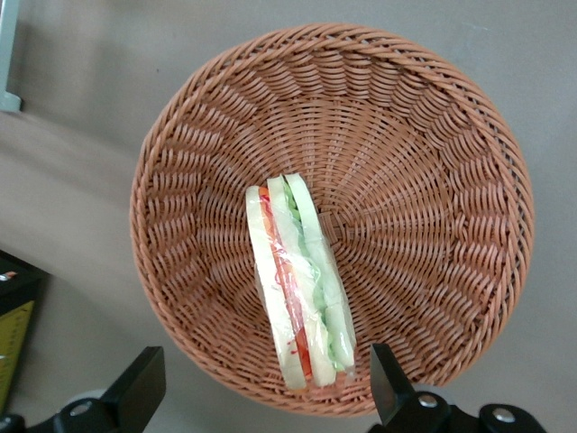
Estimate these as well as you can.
Question: how far away is point <121, 394> from the camera in this shot
Tell me briefly.
Answer: Around 11.1 cm.

Question: Guess how far point <166, 242> is from the lens. Tell me briefly.
Answer: 29.2 cm from the camera.

Question: How much is the distance from point <67, 261> to point <363, 394>? Answer in a sentence.
Answer: I'd say 31.1 cm.

